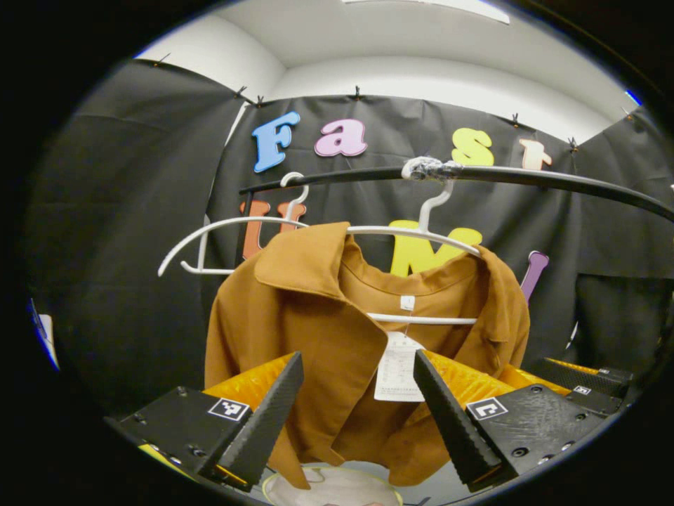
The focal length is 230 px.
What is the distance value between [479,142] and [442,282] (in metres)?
0.78

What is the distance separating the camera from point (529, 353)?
1.787 ft

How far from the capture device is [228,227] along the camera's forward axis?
82.9 cm

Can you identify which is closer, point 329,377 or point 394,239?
point 329,377

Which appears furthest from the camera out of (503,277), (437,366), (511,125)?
(511,125)

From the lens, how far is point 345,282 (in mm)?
204

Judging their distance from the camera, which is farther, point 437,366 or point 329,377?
point 329,377

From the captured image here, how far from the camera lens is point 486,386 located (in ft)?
0.23

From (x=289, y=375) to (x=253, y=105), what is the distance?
4.364 ft

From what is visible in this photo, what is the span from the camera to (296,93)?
34.09 inches

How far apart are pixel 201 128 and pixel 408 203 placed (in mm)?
965

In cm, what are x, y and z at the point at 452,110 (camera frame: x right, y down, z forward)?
(45.3, -67.8, 64.7)

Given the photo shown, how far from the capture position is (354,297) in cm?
20.3

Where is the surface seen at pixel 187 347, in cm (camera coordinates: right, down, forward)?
(-65.4, 44.3, 70.6)

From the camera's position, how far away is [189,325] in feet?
2.43

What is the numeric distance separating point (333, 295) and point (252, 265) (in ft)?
0.27

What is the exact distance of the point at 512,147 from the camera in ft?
1.85

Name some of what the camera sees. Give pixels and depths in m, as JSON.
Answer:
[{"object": "single brown shirt", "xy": [306, 316], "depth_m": 0.189}]
